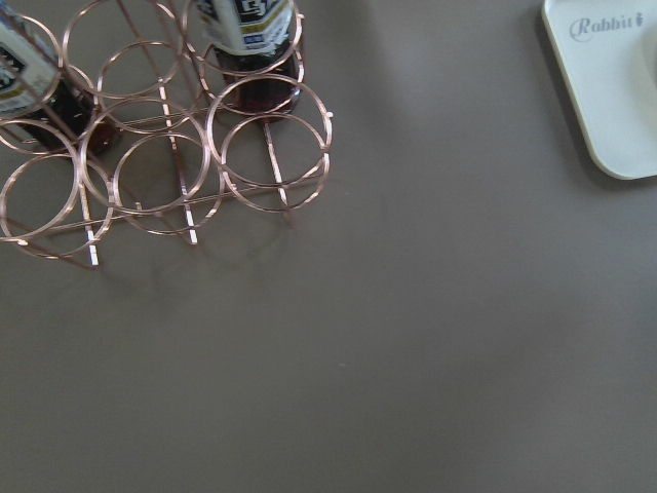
1. which is nearer, the point at [79, 454] or the point at [141, 96]
point at [79, 454]
2. Check whether the distance from the camera to the point at [248, 105] exceeds 300 millimetres.
Yes.
3. Depth check: which is nearer the camera, the point at [87, 121] or the point at [387, 224]?
point at [87, 121]
4. how far between the point at [87, 121] and the point at [248, 105]
Report lengths in millimetres. Just the number.
132
